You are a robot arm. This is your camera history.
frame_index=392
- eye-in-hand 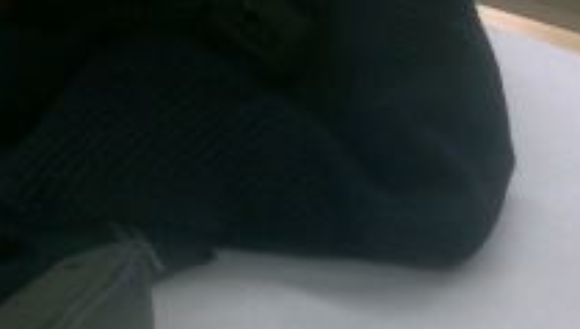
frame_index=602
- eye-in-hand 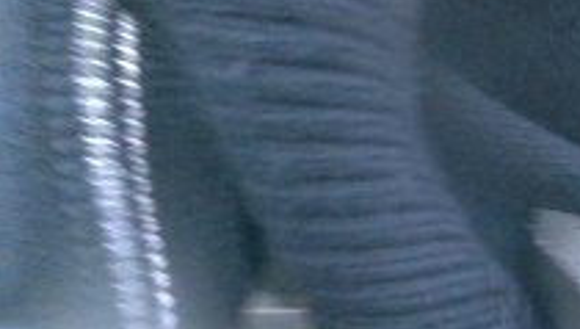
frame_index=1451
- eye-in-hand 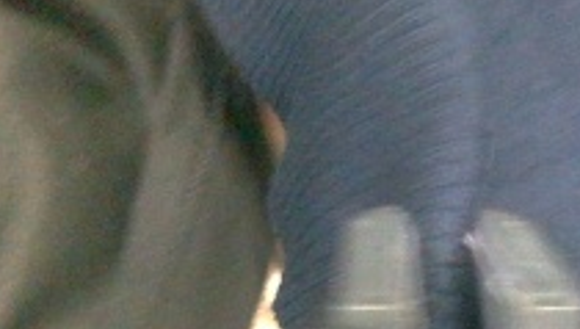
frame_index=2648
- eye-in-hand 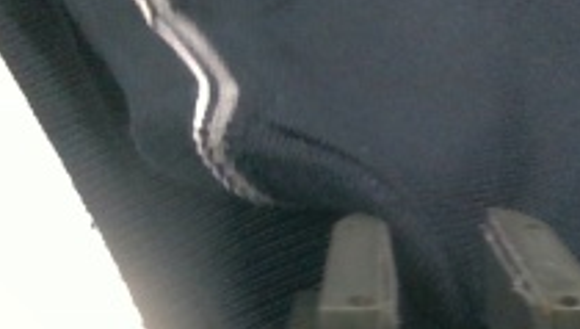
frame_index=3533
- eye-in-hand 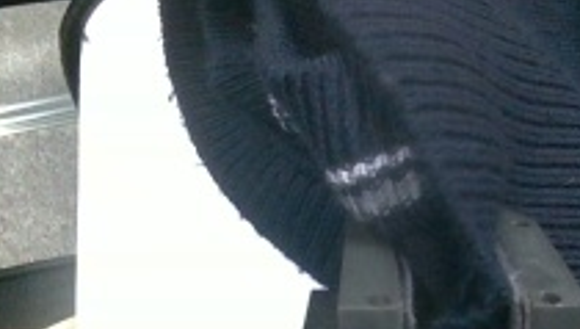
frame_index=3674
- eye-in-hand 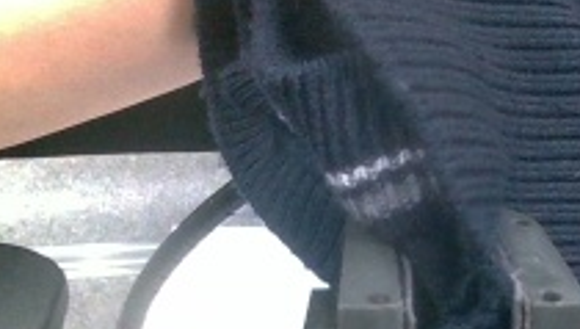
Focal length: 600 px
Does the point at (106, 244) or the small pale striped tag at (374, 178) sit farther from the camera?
The point at (106, 244).
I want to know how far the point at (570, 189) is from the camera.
11.3 centimetres.
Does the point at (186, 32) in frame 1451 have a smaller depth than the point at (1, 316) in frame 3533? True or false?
True.
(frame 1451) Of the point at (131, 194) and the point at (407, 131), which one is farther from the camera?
The point at (131, 194).
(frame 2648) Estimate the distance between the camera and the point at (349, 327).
7.3 centimetres.
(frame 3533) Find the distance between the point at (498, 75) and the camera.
10.7 centimetres.
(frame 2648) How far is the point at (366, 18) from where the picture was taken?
20.2 centimetres.
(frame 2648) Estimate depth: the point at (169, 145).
15.3 centimetres.
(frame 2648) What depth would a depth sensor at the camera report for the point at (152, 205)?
16.9 centimetres.
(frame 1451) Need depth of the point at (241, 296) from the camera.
18.8 centimetres.
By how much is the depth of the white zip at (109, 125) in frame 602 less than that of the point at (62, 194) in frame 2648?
9.7 centimetres.
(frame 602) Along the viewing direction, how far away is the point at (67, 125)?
9.0 centimetres.
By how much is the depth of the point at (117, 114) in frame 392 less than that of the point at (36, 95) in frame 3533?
120.7 centimetres.
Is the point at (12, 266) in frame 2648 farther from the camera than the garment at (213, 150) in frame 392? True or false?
False.
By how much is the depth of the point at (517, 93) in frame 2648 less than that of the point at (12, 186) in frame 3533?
104.5 centimetres.
